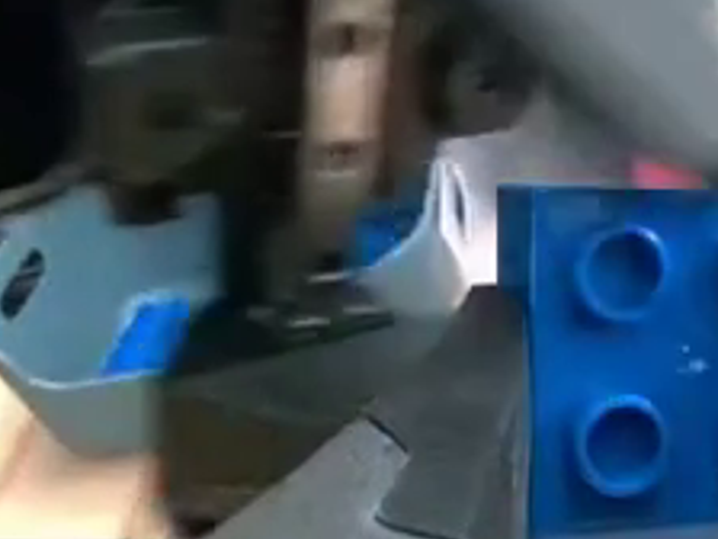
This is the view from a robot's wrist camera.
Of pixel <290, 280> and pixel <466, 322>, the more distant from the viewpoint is pixel <290, 280>.
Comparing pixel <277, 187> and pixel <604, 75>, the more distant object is pixel <277, 187>.
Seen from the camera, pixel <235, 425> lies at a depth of 16.3cm.
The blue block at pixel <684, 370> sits 9.2cm from the camera.
